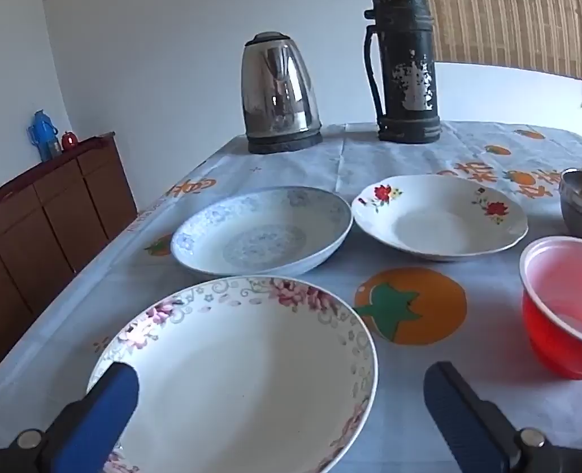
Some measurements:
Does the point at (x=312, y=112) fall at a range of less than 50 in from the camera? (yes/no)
Yes.
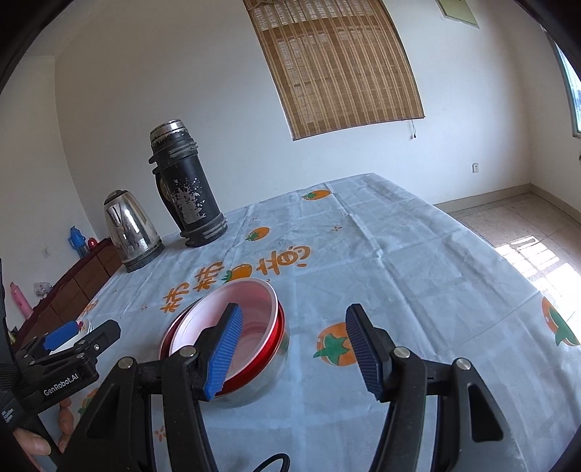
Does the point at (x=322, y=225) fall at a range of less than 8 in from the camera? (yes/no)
No.
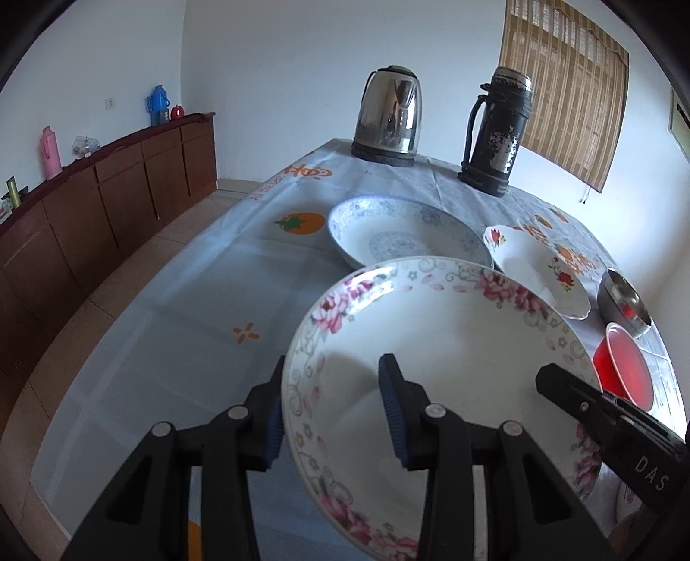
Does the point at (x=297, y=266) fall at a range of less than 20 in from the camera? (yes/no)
Yes.
